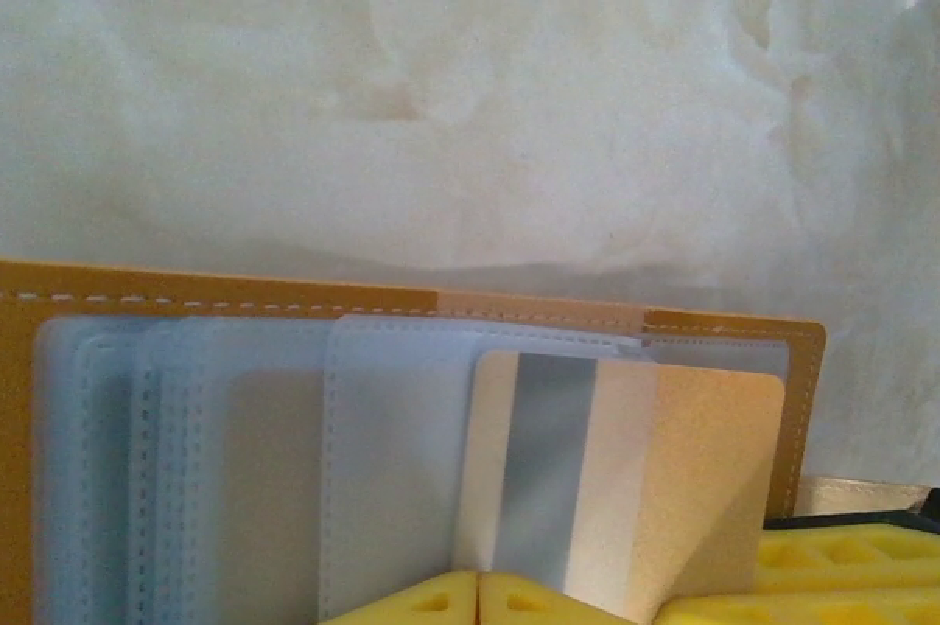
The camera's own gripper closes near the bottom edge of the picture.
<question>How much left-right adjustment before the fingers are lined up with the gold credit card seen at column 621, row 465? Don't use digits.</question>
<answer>one inch right</answer>
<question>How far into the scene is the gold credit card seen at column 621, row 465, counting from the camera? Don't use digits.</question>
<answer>four inches</answer>
